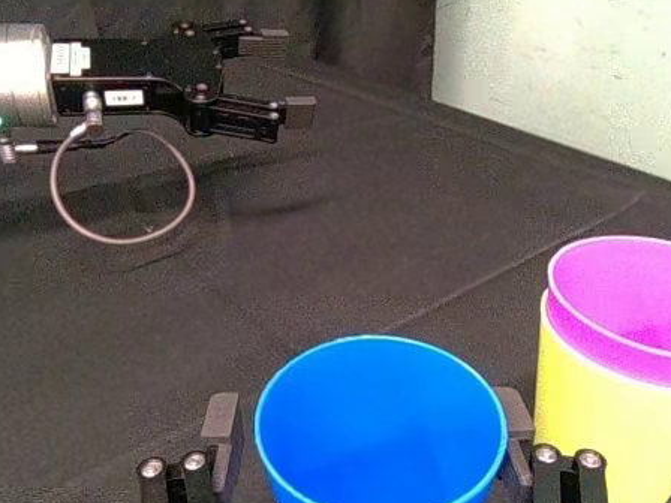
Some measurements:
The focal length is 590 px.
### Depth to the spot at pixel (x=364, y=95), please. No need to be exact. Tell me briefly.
Looks like 26 inches.

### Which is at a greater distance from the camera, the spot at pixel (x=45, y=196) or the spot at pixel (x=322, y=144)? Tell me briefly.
The spot at pixel (x=322, y=144).

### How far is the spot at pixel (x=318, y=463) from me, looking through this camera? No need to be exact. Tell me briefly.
7 inches or so.

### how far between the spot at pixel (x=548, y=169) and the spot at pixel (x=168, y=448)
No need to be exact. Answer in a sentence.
I'd say 15 inches.

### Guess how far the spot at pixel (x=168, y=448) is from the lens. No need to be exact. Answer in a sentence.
That's 10 inches.

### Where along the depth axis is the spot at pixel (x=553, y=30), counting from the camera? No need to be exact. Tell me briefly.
32 inches from the camera.

